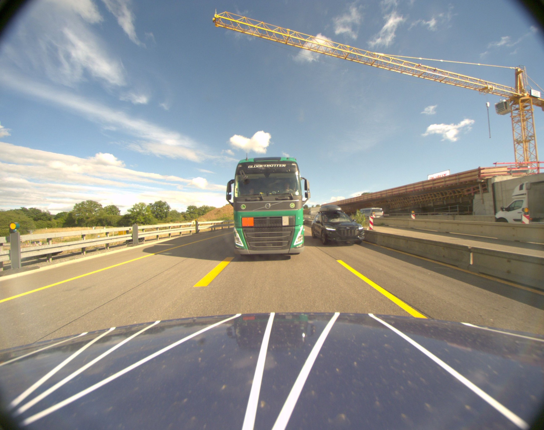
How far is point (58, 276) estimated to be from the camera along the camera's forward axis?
595cm

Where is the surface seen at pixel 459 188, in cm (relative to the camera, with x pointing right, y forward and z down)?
(2508, 2573, -385)

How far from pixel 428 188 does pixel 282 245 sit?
32.6 m

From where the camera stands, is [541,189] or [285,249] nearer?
[285,249]

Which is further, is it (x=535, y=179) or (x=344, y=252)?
(x=535, y=179)

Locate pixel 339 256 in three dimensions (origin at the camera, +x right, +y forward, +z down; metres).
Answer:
(2.59, 7.44, 1.54)

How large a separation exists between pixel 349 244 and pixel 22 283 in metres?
12.1

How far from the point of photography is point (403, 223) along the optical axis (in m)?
17.7

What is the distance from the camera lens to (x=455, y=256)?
5.09 m

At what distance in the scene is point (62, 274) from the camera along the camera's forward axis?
6.26 m

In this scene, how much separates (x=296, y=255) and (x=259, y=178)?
3288 mm

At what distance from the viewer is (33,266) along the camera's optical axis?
23.4ft

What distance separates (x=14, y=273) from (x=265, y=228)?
293 inches

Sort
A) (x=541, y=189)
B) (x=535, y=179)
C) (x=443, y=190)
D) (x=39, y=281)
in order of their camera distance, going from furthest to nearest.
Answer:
(x=443, y=190) > (x=535, y=179) > (x=541, y=189) > (x=39, y=281)

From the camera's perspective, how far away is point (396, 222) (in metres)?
18.8

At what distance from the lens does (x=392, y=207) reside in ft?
134

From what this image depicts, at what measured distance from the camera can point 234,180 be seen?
20.7 feet

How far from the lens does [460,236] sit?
36.9 ft

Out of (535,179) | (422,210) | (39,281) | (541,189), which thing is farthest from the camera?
(422,210)

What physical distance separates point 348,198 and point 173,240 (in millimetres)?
52436

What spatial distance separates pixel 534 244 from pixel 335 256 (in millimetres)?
8101

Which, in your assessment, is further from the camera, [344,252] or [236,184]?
[344,252]

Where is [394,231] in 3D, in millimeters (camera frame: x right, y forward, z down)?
(9677, 15204, 1131)
